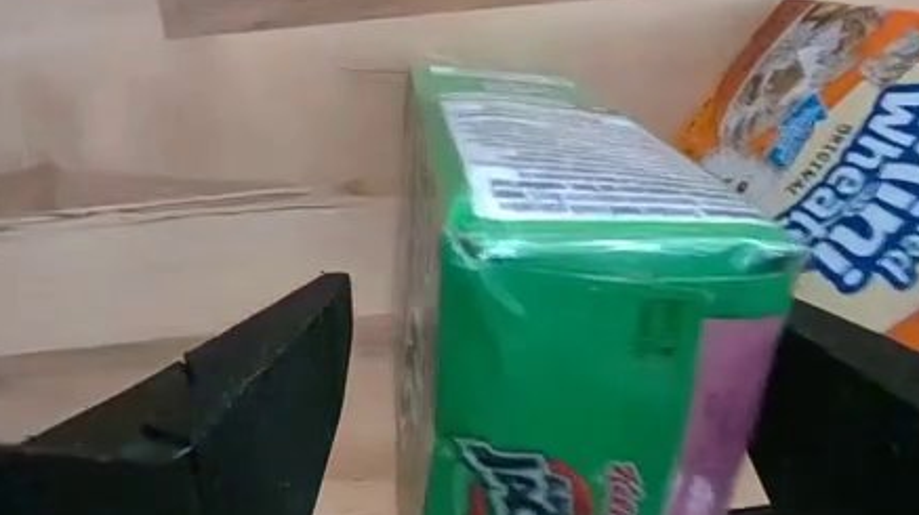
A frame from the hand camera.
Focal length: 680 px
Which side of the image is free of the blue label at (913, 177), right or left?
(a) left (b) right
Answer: a
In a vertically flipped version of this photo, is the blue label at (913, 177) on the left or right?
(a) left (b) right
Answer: b
